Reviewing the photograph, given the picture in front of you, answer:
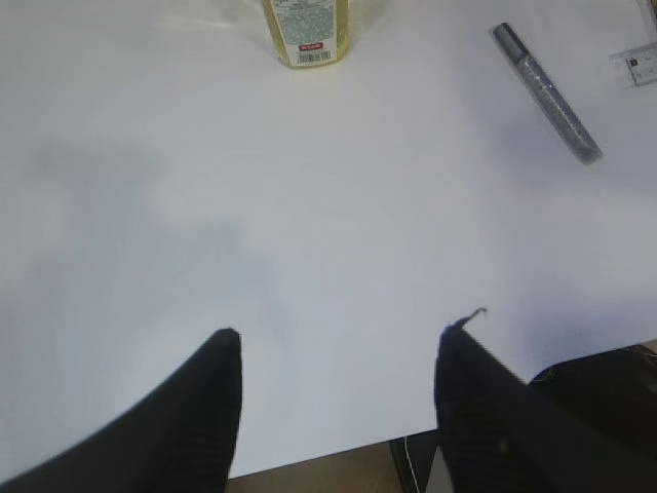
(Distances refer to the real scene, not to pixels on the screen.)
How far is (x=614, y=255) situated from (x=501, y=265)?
0.084 meters

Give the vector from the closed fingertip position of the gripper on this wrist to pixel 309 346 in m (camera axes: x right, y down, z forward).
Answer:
(-0.017, 0.056, 0.260)

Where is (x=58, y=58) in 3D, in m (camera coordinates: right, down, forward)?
(-0.225, -0.143, 0.423)

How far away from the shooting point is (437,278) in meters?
0.384

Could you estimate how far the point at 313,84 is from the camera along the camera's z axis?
41.0 cm

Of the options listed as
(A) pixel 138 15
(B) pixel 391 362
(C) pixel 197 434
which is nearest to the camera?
(C) pixel 197 434

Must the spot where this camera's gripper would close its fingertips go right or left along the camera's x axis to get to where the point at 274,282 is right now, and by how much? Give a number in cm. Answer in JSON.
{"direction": "left", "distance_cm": 4.5}

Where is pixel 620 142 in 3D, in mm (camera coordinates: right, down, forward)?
(225, -68, 394)

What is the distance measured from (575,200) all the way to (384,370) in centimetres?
19.4

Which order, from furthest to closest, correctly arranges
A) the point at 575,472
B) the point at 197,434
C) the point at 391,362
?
the point at 391,362
the point at 197,434
the point at 575,472

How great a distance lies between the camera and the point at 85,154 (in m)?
0.410

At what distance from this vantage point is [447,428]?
4.31 inches

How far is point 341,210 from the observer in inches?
15.53

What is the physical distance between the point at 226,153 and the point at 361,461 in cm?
31.1

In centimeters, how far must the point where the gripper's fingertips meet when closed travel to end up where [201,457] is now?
4.1

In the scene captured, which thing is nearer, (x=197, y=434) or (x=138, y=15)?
(x=197, y=434)

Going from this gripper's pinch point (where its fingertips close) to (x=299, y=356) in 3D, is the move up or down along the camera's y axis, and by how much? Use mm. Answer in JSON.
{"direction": "down", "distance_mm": 63}

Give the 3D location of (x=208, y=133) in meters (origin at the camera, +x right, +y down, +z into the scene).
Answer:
(-0.097, -0.078, 0.408)

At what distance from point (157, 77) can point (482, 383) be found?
39.7 cm

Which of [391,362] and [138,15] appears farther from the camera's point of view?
[138,15]

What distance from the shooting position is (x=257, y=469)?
1.209 feet

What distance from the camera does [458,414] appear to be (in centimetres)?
10.2

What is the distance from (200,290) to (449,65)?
26.6 centimetres

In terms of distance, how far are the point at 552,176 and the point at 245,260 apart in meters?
0.246

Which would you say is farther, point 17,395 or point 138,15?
point 138,15

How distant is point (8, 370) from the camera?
388 mm

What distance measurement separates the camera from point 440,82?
1.332 feet
